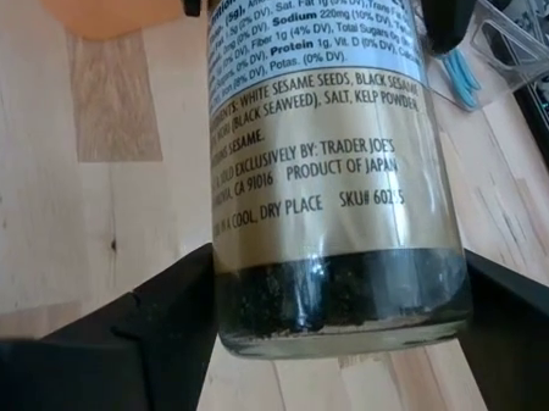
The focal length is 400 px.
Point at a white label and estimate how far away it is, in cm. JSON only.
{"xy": [299, 21], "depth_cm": 7.9}
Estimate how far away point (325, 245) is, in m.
0.071
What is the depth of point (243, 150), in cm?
8.0
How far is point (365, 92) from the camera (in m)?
0.077
